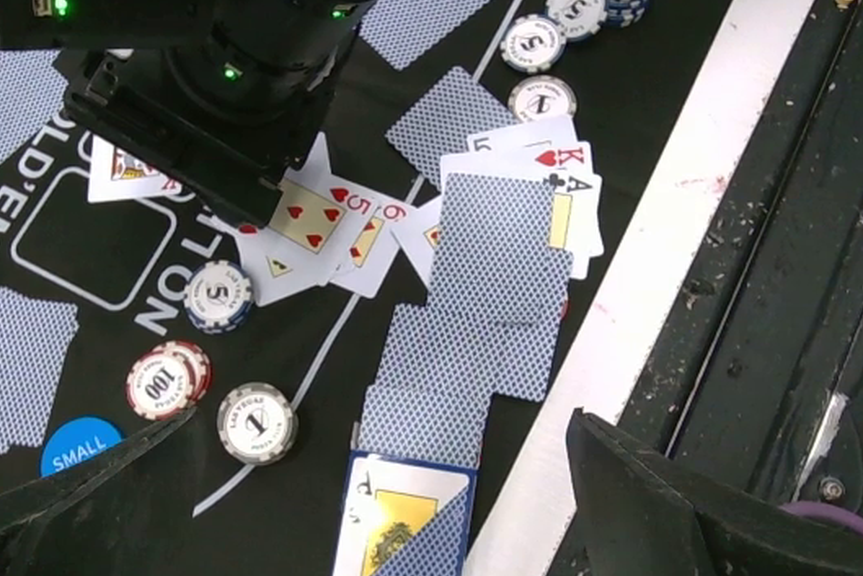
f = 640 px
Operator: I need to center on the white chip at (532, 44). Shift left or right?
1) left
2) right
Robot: 2
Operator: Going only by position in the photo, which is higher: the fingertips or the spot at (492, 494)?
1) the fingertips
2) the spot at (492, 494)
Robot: 1
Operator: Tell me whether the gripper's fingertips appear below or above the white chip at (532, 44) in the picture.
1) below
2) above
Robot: 1
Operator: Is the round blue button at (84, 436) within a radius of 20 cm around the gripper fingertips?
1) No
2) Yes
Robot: 1
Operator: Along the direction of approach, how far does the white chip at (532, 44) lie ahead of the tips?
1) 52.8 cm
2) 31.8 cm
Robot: 2
